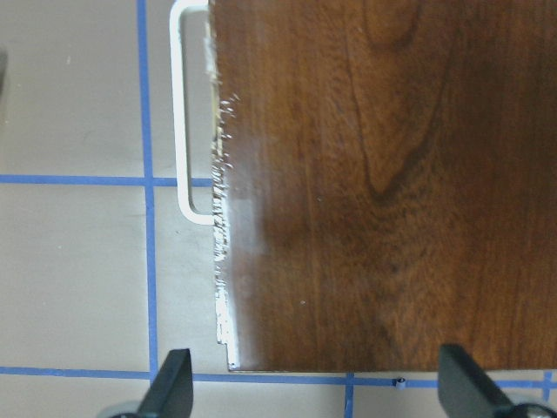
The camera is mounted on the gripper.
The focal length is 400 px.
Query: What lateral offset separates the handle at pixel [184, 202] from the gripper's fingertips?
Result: left 8.8 centimeters
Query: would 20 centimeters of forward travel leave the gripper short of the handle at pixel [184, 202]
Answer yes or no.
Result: no
